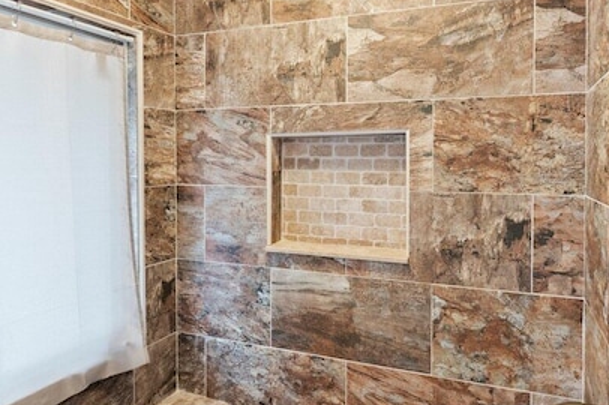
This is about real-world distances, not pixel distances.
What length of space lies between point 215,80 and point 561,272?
60.4 inches

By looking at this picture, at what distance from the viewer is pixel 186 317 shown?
6.14ft

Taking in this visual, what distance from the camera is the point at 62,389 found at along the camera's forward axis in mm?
1475

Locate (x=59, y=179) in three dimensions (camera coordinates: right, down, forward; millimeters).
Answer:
(-806, -92, 1420)

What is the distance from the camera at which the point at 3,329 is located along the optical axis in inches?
51.9

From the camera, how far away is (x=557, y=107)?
1118 millimetres

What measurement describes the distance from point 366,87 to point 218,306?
3.72 feet

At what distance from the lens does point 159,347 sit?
1829 mm

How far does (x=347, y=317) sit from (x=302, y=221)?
44 centimetres

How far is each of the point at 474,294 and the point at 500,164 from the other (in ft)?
1.53

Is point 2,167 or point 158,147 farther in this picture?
point 158,147

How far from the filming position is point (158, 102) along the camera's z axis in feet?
5.62

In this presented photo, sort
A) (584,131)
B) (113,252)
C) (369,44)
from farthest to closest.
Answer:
1. (113,252)
2. (369,44)
3. (584,131)

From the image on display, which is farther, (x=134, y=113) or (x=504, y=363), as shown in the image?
(x=134, y=113)

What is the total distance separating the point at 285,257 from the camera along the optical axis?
5.30 feet

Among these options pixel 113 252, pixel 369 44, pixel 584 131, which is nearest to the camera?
pixel 584 131

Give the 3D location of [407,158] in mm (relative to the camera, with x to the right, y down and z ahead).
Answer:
(386, -167, 1350)

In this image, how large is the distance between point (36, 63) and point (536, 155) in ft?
5.43

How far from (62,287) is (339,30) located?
1331 mm

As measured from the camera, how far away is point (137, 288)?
169cm

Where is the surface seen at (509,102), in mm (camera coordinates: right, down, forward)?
(700, -340, 1177)

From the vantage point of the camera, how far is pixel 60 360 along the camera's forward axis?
147 cm
